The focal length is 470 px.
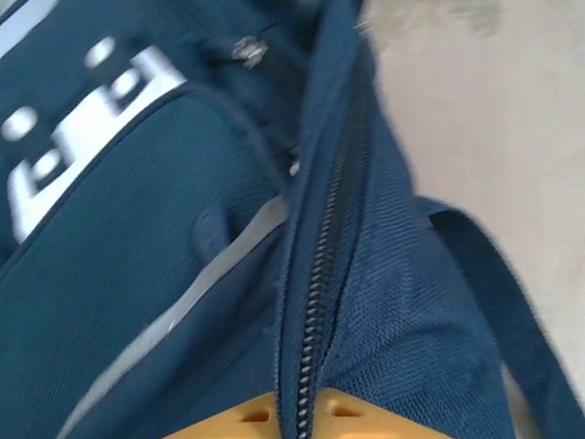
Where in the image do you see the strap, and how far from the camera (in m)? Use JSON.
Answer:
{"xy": [523, 363], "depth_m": 0.218}

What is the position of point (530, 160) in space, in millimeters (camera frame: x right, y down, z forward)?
(150, -37, 291)

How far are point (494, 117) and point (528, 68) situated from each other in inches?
1.92

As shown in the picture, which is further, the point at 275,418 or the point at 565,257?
the point at 565,257

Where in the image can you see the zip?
[327,256]

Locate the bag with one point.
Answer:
(155, 315)

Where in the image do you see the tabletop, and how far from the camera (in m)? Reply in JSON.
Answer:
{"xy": [559, 101], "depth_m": 0.307}

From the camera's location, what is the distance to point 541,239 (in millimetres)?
266

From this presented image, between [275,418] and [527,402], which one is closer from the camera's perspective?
[275,418]

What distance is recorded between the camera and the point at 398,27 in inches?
14.37

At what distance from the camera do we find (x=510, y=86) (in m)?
0.32

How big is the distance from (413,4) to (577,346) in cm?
27.9

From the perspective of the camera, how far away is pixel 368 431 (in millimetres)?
71

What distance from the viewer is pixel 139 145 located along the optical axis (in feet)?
0.73

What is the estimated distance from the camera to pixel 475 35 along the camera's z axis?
347 millimetres

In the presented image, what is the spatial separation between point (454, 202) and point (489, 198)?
0.068ft

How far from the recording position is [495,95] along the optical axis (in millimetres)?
319

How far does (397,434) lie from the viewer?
0.07m

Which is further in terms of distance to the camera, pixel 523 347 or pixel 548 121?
pixel 548 121

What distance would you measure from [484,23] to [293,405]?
360 millimetres

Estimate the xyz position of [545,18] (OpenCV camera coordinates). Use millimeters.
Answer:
(184, -146, 342)
